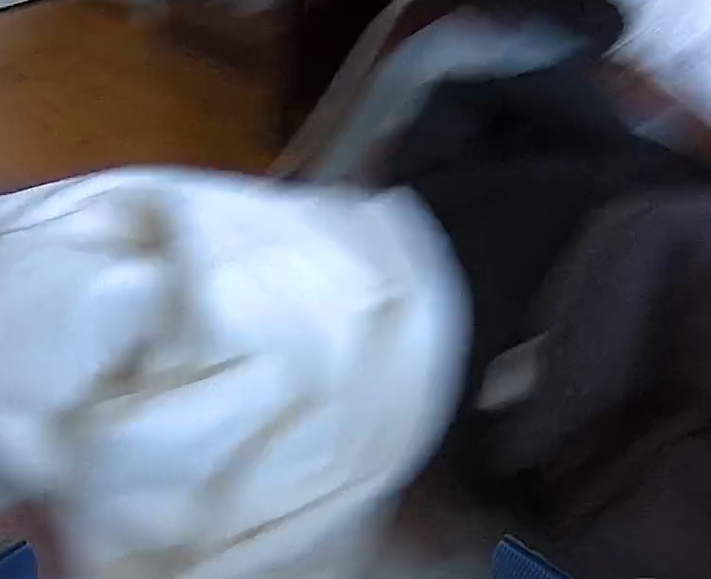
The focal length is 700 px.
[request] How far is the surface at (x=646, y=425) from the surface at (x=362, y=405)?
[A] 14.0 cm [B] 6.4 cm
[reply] A
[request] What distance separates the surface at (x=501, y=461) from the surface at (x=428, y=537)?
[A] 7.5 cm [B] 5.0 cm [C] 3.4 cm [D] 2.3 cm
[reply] A
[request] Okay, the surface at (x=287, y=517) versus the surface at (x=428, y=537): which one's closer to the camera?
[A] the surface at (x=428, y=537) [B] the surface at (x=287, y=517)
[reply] B
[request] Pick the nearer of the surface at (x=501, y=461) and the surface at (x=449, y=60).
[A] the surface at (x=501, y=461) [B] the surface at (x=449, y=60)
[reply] A
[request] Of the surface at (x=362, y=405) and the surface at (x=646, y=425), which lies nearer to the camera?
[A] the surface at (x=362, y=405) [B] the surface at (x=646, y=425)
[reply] B
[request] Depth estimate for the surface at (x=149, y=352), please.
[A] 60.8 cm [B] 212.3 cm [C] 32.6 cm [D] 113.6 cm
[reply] C
